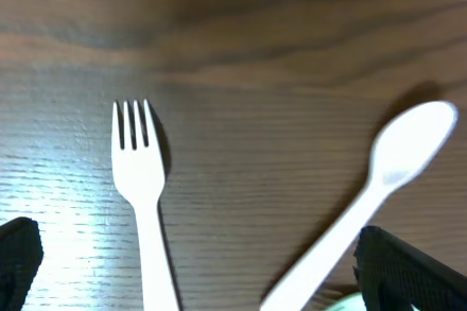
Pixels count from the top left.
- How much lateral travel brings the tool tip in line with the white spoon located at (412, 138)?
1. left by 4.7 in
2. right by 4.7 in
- 2. right by 4.7 in
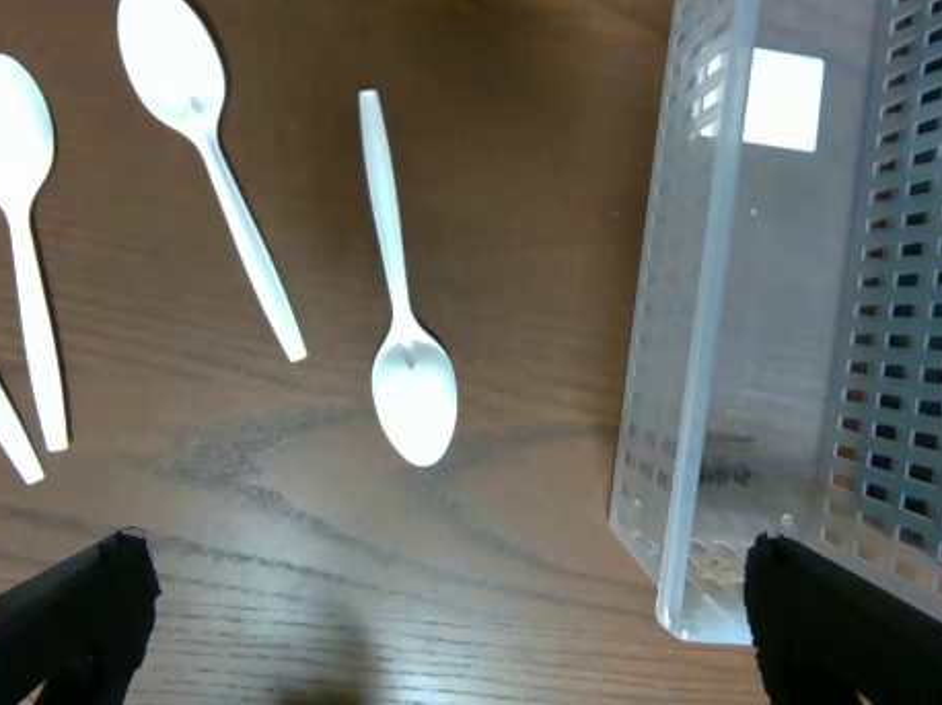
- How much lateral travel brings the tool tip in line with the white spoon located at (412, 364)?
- left by 0.5 in
